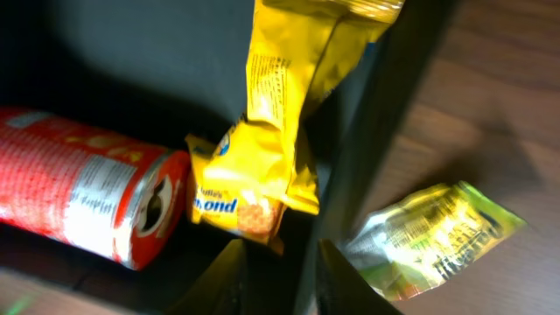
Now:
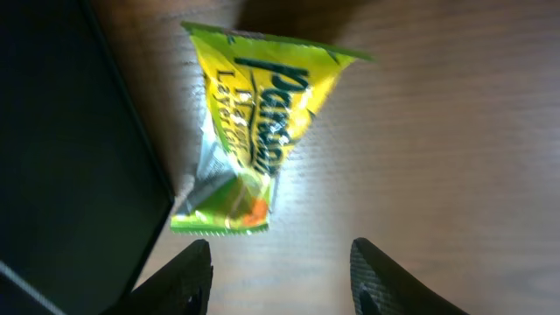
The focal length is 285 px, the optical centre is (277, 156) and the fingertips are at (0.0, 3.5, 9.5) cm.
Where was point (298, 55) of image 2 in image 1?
[502, 216]
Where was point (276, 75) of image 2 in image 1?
[491, 227]
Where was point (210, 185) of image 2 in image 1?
[360, 260]
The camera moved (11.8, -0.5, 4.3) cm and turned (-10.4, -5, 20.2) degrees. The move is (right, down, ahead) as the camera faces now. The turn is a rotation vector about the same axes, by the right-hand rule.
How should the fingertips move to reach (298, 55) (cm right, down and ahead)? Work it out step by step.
In image 1: (502, 216)
Lens distortion: small
Without the rotation = (502, 216) rotated by (10.4, 5, -20.2) degrees = (544, 75)
Parallax in x = 544 - 298 = 246 px
Pixels from centre = 544 - 277 = 267 px
Depth = (focal length * move right - pixels from centre * move ahead) / parallax = (285 * 11.8 - 267 * 4.3) / 246 = (3363 - 1148.1) / 246 = 2214.9 / 246 = 9.0 cm
Right of the camera = (x - centre x) * depth / focal length = (298 - 277) * 9.0 / 285 = 0.7 cm
Down from the camera = (y - centre y) * depth / focal length = (55 - 156) * 9.0 / 285 = -3.2 cm
Offset = (right, down, depth) - fingertips = (0.7, -3.2, 9.0) - (0.0, 3.5, 9.5) = (0.7, -6.7, -0.5) cm
If I closed now, would that point be between the fingertips? no
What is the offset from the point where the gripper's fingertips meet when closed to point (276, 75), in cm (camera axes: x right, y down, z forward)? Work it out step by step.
In image 1: (491, 227)
Lens distortion: small
Without the rotation = (491, 227) rotated by (10.4, 5, -20.2) degrees = (534, 91)
Parallax in x = 534 - 276 = 258 px
Pixels from centre = 534 - 277 = 257 px
Depth = (focal length * move right - pixels from centre * move ahead) / parallax = (285 * 11.8 - 257 * 4.3) / 258 = (3363 - 1105.1) / 258 = 2257.9 / 258 = 8.8 cm
Right of the camera = (x - centre x) * depth / focal length = (276 - 277) * 8.8 / 285 = 0.0 cm
Down from the camera = (y - centre y) * depth / focal length = (75 - 156) * 8.8 / 285 = -2.5 cm
Offset = (right, down, depth) - fingertips = (0.0, -2.5, 8.8) - (0.0, 3.5, 9.5) = (0.0, -6.0, -0.7) cm
If I closed now, would that point be between the fingertips? no
